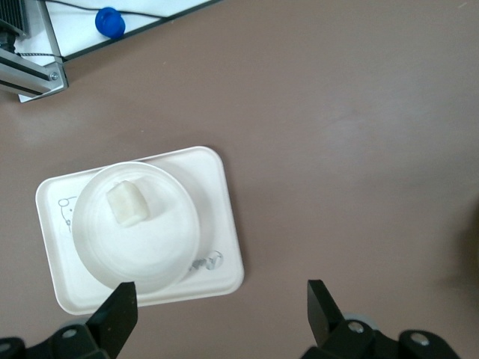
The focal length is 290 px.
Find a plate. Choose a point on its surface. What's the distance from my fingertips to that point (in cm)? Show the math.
Where the fingertips would meet: pixel (222, 286), depth ≈ 16.4 cm
Plate: pixel (152, 253), depth ≈ 44.0 cm
Ahead = object depth - fingertip depth = 44.0 - 16.4 = 27.6 cm
Right of the fingertips ≈ -12.5 cm
Down from the fingertips ≈ 5.2 cm
Distance = sqrt(ahead^2 + right^2 + down^2) = sqrt(27.6^2 + (-12.5)^2 + 5.2^2) = 30.7 cm
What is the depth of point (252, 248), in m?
0.426
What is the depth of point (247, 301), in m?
0.429
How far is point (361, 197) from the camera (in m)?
0.403
